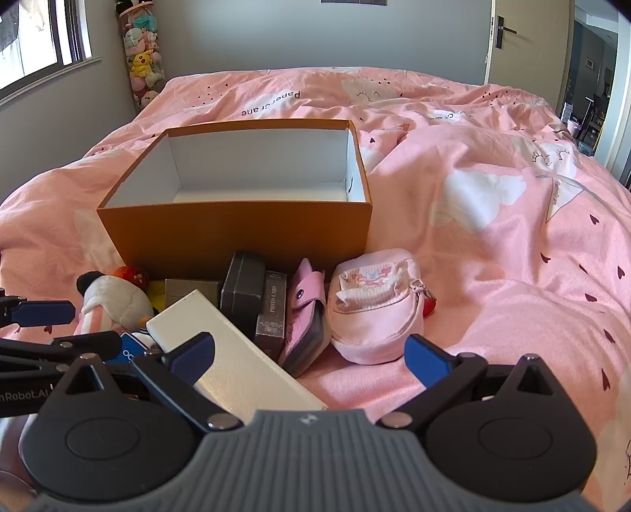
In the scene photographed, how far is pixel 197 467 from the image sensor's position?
0.129ft

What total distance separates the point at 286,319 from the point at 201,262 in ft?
0.414

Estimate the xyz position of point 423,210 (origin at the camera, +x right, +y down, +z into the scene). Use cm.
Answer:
(15.4, -7.5, 37.6)

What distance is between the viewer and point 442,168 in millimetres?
399

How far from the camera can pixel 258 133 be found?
0.418m

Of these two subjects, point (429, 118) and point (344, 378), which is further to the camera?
point (429, 118)

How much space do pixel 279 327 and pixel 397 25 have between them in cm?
213.3

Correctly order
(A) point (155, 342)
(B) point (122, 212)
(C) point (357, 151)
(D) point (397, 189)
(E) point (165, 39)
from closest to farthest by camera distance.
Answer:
(A) point (155, 342) → (B) point (122, 212) → (C) point (357, 151) → (D) point (397, 189) → (E) point (165, 39)

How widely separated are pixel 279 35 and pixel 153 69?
36.84 inches

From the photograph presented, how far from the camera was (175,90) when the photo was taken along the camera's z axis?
958mm

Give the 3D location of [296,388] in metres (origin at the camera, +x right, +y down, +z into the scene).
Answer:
(-0.010, 0.091, 0.205)

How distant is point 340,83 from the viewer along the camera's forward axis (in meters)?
0.808

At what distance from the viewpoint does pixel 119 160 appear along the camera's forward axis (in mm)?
449

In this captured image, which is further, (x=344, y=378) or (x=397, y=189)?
(x=397, y=189)

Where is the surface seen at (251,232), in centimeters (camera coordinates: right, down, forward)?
(-5.7, -3.2, 28.7)

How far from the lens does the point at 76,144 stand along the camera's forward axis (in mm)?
1260

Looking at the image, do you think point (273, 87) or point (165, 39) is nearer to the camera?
point (273, 87)

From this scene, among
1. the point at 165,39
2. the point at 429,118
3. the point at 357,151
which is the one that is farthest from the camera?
the point at 165,39

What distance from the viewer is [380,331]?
0.220 metres

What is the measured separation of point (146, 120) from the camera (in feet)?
2.456

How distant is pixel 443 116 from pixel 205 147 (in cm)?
68.8

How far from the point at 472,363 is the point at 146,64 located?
7.741 feet

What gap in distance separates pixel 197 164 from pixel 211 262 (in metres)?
0.230
